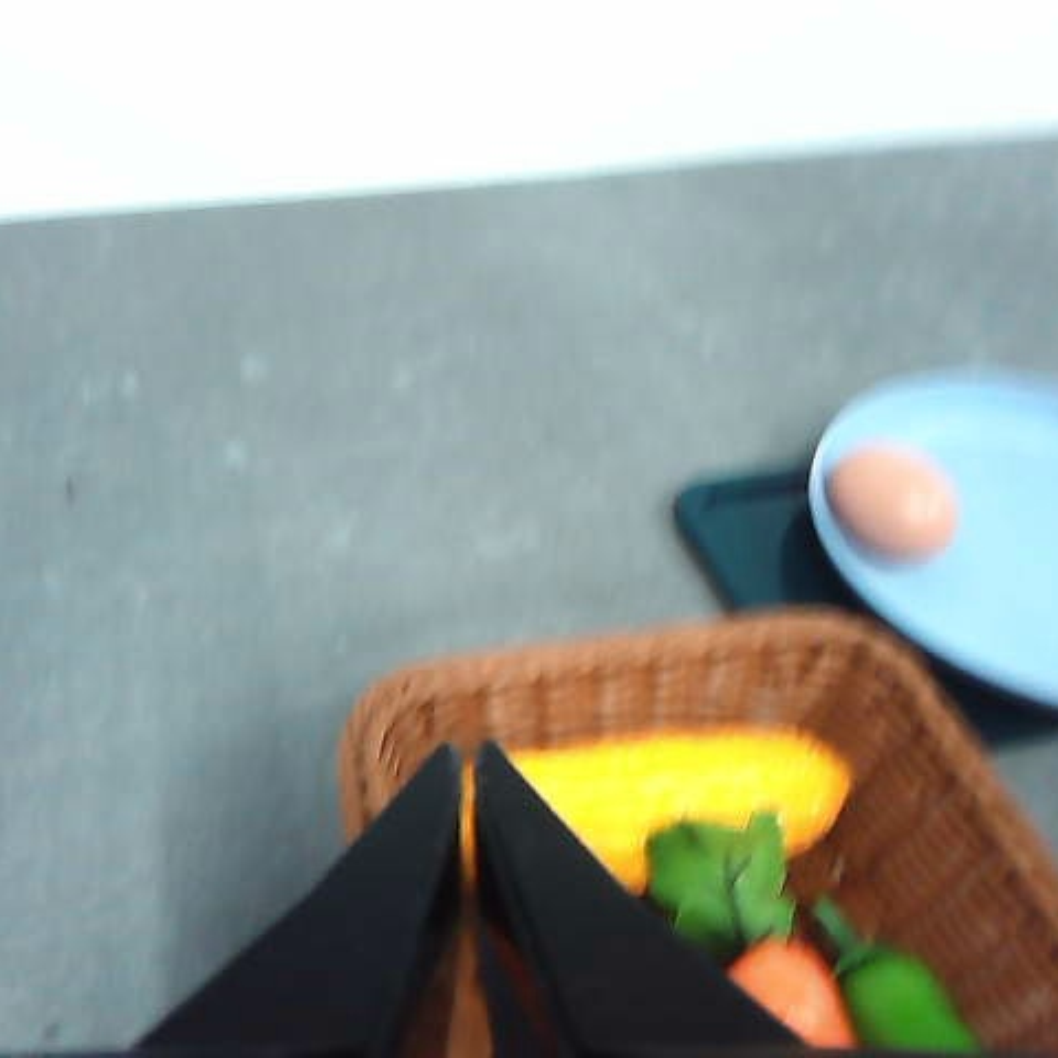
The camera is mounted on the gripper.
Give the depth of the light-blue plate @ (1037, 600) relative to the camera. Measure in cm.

46.1 cm.

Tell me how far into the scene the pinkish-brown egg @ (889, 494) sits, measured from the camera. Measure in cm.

45.3 cm.

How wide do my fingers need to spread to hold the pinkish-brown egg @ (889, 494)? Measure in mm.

60 mm.

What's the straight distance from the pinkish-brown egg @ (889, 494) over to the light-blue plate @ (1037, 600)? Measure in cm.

8.6 cm.

